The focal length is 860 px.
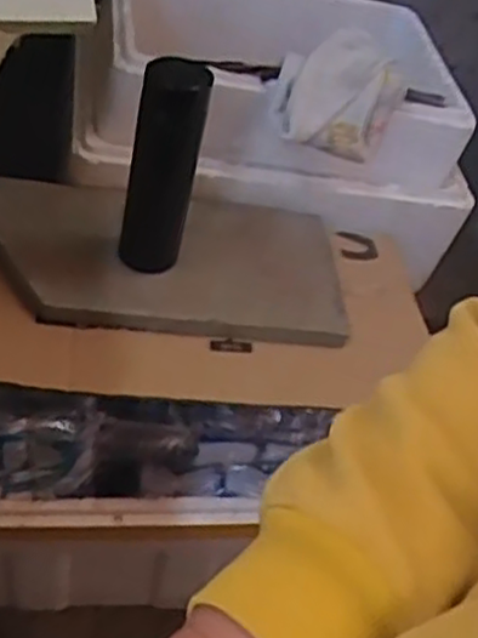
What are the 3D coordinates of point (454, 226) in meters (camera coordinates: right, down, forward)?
(0.256, -0.112, 1.048)

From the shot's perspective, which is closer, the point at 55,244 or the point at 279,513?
the point at 279,513

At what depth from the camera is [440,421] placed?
34.9 cm

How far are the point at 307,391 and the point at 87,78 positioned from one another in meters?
0.42

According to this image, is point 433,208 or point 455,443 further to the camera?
point 433,208

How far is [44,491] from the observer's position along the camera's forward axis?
2.688 ft

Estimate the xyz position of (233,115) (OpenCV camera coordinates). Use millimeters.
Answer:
(-6, -220, 920)

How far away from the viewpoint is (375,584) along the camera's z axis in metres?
0.31

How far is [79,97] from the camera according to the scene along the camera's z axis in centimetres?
96.0

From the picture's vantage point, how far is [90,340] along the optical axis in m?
0.79

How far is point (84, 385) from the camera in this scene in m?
0.75

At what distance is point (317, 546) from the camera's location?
1.057 feet

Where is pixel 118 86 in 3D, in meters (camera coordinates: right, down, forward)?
(-0.131, -0.252, 0.912)

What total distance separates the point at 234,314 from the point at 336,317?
0.11 meters

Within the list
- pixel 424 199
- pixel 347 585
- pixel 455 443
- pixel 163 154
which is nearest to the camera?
pixel 347 585

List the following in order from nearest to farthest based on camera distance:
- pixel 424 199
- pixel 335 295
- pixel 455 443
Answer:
pixel 455 443
pixel 335 295
pixel 424 199

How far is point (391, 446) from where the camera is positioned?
1.121 feet

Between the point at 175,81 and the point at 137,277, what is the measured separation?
203 mm

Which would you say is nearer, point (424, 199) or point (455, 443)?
point (455, 443)

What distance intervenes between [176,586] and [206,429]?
0.19 m

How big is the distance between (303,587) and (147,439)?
1.954 feet

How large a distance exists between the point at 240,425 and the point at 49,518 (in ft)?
0.71

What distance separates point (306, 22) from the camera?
1.13 metres
